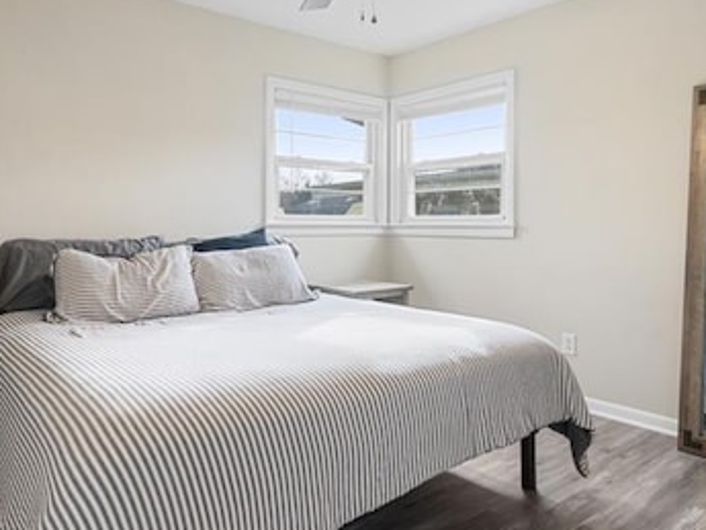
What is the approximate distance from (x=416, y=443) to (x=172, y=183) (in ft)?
7.61

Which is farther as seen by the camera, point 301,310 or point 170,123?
point 170,123

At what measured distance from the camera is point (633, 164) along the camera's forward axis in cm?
316

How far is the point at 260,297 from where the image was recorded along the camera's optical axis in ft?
9.70

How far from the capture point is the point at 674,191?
301cm

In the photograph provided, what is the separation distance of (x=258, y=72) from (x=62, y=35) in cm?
125

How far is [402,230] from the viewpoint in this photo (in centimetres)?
449

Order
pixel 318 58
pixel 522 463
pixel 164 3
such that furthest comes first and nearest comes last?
1. pixel 318 58
2. pixel 164 3
3. pixel 522 463

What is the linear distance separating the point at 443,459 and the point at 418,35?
310 centimetres

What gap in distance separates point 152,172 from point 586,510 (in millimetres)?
2802

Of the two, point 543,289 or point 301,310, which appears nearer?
point 301,310

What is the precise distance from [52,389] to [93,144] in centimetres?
194

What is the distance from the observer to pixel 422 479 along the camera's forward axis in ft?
6.22

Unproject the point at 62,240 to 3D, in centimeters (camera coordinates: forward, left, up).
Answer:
(291, 153, 13)

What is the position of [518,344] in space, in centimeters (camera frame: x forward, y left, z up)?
(225, -64, -30)

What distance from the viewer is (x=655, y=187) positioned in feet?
10.1

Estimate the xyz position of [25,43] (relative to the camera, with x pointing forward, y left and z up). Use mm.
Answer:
(2830, 1723, 1163)

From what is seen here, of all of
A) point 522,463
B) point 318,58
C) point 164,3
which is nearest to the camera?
point 522,463

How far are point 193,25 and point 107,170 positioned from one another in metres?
1.09

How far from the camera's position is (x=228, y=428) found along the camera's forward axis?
1.42 metres

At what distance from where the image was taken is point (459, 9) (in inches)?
137

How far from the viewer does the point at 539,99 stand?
3.55m

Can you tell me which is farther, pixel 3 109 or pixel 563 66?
pixel 563 66
